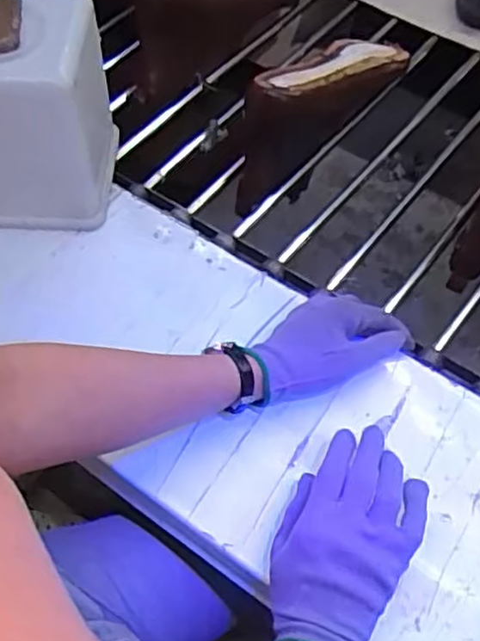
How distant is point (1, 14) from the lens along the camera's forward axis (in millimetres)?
563

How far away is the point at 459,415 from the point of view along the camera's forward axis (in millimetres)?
569

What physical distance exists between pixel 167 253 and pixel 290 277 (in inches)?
4.85

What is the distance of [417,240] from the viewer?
0.957 m

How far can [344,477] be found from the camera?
1.555ft

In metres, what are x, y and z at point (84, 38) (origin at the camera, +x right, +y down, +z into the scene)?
(-0.133, -0.239, 0.593)

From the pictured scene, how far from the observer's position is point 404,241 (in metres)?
0.954

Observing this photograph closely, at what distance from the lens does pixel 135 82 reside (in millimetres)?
869

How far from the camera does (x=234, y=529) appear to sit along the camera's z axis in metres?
0.506

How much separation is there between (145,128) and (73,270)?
25.6 centimetres

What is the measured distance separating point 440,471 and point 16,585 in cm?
38.0

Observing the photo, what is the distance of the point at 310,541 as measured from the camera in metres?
0.440

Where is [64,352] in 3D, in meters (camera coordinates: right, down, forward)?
(-0.114, 0.021, 0.438)

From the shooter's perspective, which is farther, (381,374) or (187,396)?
(381,374)

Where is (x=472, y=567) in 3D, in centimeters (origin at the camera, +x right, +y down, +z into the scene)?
(17.1, 18.2, 50.2)

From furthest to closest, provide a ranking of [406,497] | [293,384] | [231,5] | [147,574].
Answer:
[231,5], [147,574], [293,384], [406,497]

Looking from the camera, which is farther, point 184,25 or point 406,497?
point 184,25

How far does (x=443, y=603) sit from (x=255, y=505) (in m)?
0.150

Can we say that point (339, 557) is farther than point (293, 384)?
No

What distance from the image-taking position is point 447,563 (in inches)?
19.73

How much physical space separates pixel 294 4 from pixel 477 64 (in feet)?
0.822

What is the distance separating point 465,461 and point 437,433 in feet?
0.101

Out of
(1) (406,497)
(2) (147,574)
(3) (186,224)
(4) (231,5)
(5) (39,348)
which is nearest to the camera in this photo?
(5) (39,348)
